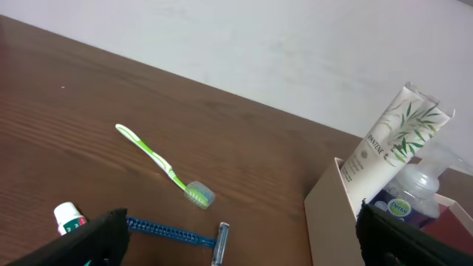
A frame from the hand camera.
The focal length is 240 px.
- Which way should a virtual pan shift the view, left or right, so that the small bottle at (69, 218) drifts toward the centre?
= left
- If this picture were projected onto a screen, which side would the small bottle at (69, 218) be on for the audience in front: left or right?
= left
